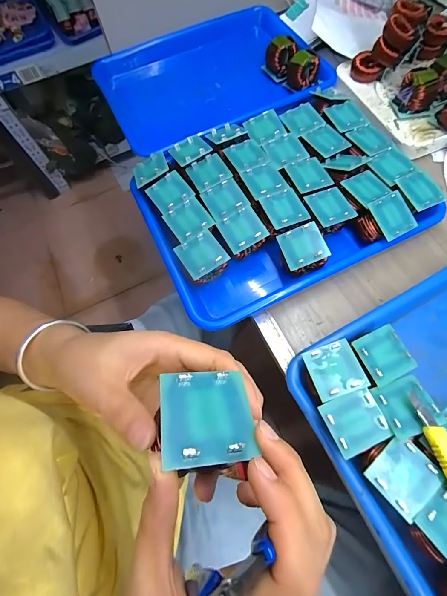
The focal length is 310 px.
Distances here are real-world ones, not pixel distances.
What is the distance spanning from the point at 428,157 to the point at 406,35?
163mm

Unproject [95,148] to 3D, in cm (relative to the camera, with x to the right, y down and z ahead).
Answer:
(-54.4, -64.9, 137.4)

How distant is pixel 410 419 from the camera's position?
0.26 m

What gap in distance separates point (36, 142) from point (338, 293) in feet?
4.49

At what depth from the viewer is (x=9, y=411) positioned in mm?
233

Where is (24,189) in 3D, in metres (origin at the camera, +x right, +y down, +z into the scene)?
(-0.935, -0.522, 1.539)

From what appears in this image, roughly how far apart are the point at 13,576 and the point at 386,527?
260 millimetres

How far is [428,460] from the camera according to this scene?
0.809 ft

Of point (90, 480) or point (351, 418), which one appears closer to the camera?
point (351, 418)

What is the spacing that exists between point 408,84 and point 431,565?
20.84 inches

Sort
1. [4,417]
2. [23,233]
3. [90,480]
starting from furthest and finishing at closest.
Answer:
[23,233], [90,480], [4,417]

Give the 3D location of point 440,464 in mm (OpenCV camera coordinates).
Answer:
(168, 127, 236)

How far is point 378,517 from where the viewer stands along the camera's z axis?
0.25 metres

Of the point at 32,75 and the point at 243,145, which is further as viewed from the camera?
the point at 32,75

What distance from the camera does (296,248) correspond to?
33.6 centimetres

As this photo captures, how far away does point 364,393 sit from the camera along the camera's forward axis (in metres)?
0.27

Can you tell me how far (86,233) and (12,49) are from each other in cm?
69.5

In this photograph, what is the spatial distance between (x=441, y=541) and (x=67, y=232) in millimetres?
1644

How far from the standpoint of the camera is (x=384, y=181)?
1.183 feet

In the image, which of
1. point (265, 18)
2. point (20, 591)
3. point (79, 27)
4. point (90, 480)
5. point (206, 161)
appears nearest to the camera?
point (20, 591)

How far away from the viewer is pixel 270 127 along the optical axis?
1.327 feet

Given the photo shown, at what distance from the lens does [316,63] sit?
18.21 inches

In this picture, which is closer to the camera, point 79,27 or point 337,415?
point 337,415
